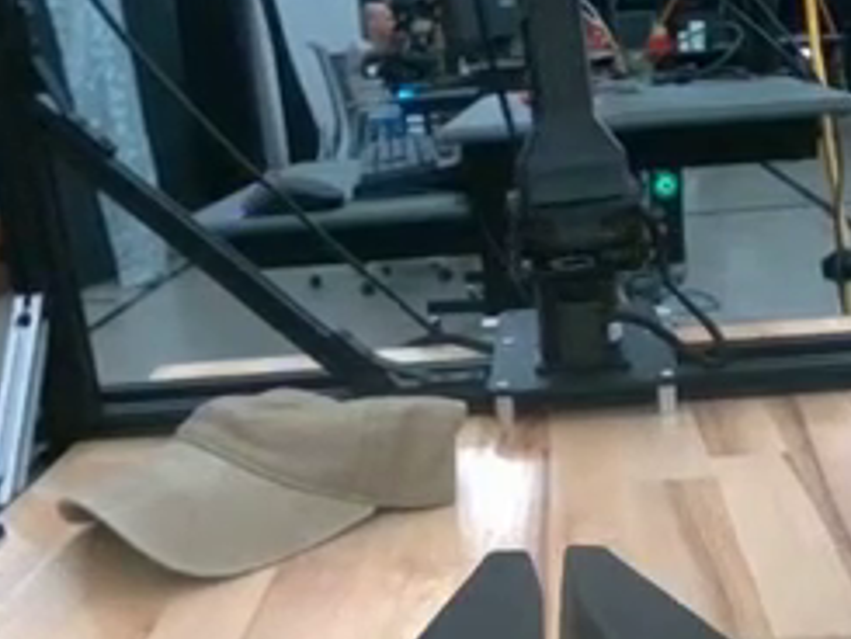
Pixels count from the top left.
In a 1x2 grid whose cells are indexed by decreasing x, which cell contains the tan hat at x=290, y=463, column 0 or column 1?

Column 1

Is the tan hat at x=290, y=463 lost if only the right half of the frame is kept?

Yes

